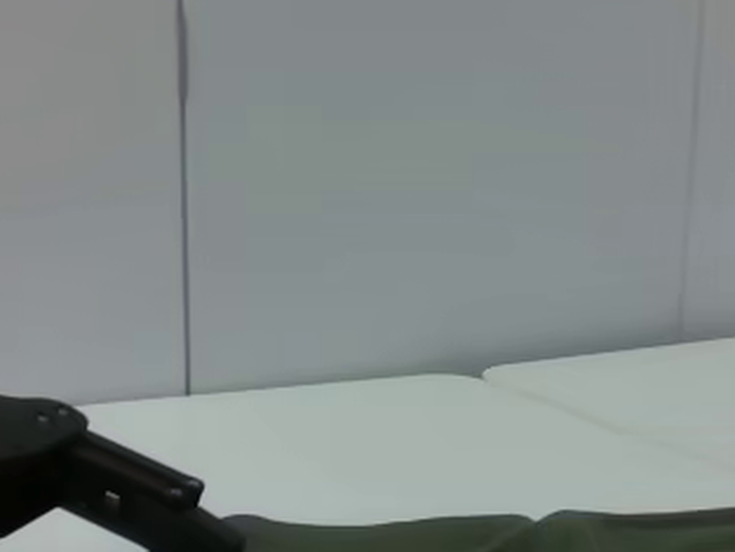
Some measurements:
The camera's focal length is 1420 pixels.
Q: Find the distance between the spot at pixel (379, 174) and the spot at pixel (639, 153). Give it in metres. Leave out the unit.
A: 0.212
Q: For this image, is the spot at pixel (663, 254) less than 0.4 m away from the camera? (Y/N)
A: N
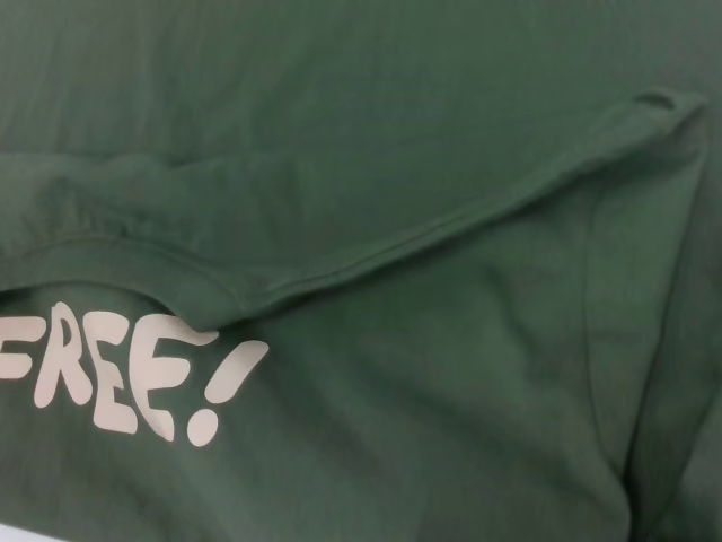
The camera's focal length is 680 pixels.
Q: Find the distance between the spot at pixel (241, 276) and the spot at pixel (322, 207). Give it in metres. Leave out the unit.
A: 0.045
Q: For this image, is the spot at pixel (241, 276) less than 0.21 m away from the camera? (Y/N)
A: N
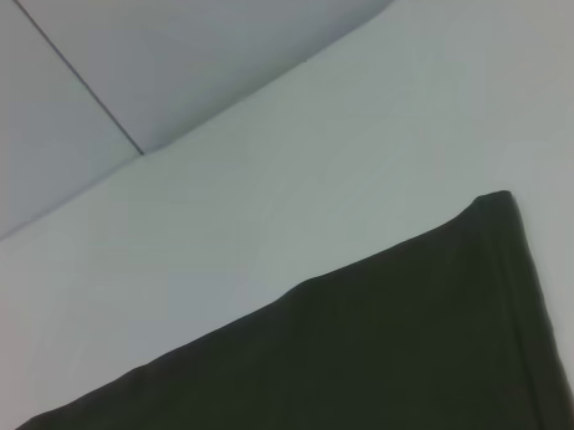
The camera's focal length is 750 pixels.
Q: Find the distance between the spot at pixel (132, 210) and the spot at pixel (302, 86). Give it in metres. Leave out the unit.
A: 0.238
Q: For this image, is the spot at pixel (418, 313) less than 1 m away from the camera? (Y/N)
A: Y
